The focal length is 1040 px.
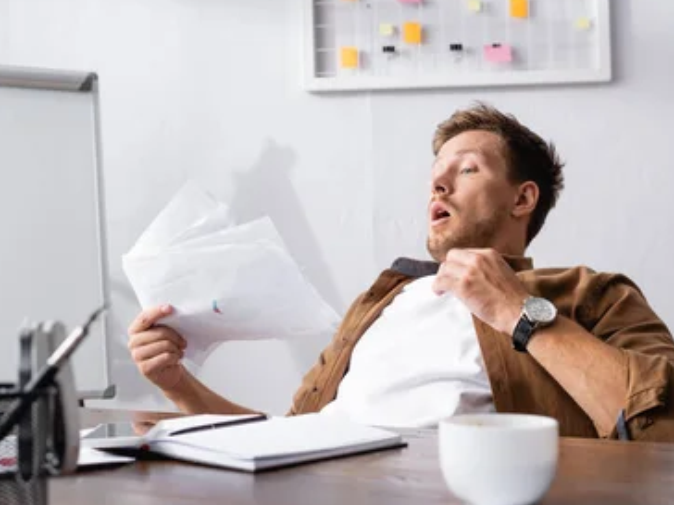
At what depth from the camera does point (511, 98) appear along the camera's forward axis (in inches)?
112

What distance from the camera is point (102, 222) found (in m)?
2.63

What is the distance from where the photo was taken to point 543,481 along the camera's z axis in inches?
29.9

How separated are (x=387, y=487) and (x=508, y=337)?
759 millimetres

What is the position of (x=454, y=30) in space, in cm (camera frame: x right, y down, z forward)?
(33, -62, 288)

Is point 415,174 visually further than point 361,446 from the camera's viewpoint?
Yes

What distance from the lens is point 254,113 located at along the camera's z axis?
2.98 m

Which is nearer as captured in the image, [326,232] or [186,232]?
[186,232]

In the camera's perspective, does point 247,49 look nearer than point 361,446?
No

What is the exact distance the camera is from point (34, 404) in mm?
679

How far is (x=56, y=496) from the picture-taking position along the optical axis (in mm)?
859

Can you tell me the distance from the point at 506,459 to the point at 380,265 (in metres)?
2.17

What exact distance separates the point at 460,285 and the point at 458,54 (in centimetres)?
141

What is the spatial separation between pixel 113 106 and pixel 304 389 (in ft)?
5.01

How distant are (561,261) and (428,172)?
44 centimetres

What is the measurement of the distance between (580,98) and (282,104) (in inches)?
32.7

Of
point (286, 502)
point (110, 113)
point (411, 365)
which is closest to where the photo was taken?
point (286, 502)

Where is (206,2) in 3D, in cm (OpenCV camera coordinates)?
(-38, -73, 303)

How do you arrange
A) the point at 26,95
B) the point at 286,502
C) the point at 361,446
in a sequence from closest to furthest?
the point at 286,502
the point at 361,446
the point at 26,95

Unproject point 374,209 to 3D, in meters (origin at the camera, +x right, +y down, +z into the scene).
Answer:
(0.11, -0.12, 2.91)

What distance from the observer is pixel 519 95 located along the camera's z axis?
2855 millimetres

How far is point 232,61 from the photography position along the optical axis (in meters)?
3.00

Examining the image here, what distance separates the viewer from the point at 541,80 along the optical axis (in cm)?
282
